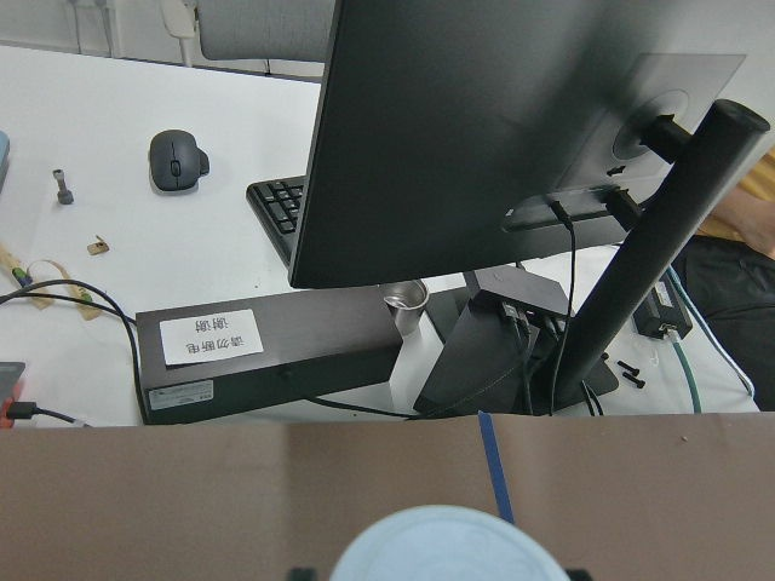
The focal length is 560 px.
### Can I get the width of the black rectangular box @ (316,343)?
0.100 m

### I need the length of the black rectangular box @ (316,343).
0.223 m

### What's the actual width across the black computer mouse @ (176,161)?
0.070 m

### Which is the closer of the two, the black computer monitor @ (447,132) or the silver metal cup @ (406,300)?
The black computer monitor

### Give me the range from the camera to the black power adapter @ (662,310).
0.676 m

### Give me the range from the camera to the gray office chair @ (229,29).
1.457 m

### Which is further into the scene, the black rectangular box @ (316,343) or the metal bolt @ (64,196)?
The metal bolt

